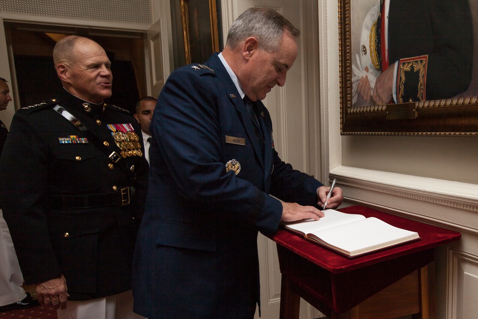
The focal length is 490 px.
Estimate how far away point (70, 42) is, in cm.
170.1
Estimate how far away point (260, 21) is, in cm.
140.7
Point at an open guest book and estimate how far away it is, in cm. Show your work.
Position in the image: (351, 232)
Edges: (284, 226), (419, 238)
Apparent span = √((419 - 284)² + (238 - 226)²) = 136 px
Actual span ≈ 34.5 cm
Depth = focal length · actual span / apparent span = 490 · 34.5 / 136 = 124.3 cm
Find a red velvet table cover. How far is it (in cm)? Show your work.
Position in the image: (355, 271)
Edges: (283, 274), (460, 237)
Apparent span = √((460 - 283)² + (274 - 237)²) = 181 px
Actual span ≈ 45.3 cm
Depth = focal length · actual span / apparent span = 490 · 45.3 / 181 = 122.6 cm
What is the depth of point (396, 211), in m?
1.493
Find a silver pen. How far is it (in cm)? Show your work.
Position in the image: (330, 193)
Edges: (323, 209), (335, 179)
Apparent span = √((335 - 323)² + (209 - 179)²) = 32 px
Actual span ≈ 10.1 cm
Depth = focal length · actual span / apparent span = 490 · 10.1 / 32 = 154.7 cm
